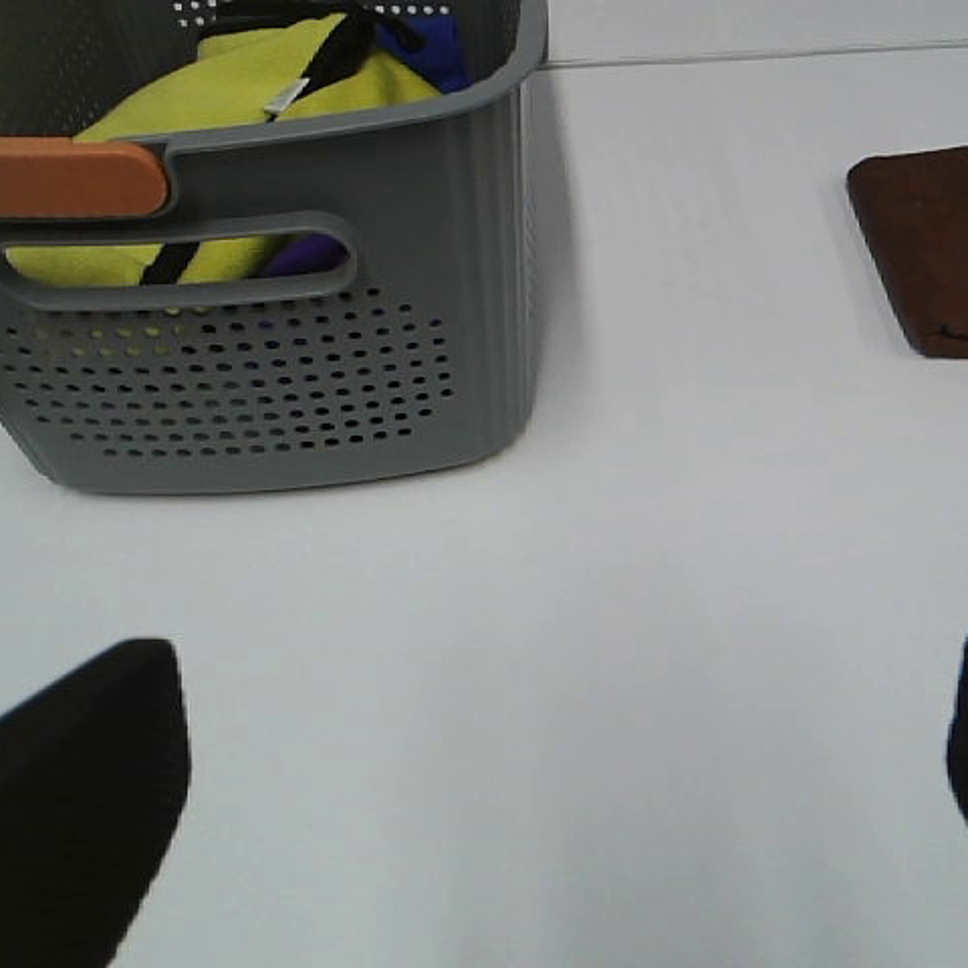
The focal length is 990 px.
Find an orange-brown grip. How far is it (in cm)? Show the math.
Location: (47, 178)
Edge pixels: (46, 219), (47, 139)
Size in pixels = √((47 − 46)² + (219 − 139)²) = 80 px
Physical size ≈ 2.3 cm
Depth = focal length × physical size / size in pixels = 990 × 2.3 / 80 = 28.5 cm
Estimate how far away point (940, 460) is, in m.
0.44
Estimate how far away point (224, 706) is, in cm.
37.3
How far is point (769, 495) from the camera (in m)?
0.43
